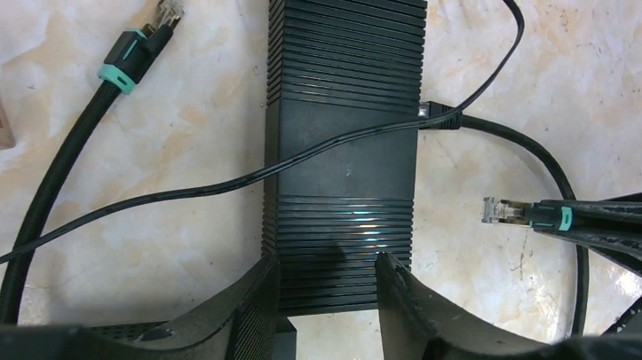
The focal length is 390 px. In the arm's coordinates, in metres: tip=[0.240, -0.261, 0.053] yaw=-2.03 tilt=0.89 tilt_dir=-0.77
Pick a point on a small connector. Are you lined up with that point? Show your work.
Small connector: pixel (140, 43)
Going straight down, the gripper lands at: (318, 257)
Offset right in the image: about -0.068 m
Offset up in the image: about 0.083 m
Image right, in the arm's axes = (cos(yaw), sin(yaw)) = (cos(-2.03), sin(-2.03)) = (-0.443, -0.896)
Image up, in the arm's axes = (-sin(yaw), cos(yaw)) = (0.896, -0.443)
Move = offset right * image right + offset up * image up = -0.068 * (-0.443, -0.896) + 0.083 * (0.896, -0.443) = (0.104, 0.024) m
Goal = tip + move = (0.240, -0.261) + (0.104, 0.024) = (0.344, -0.237) m
Length of the move = sqrt(0.104^2 + 0.024^2) = 0.107 m
Lined up (within 0.02 m)? 0.107 >= 0.02, so no
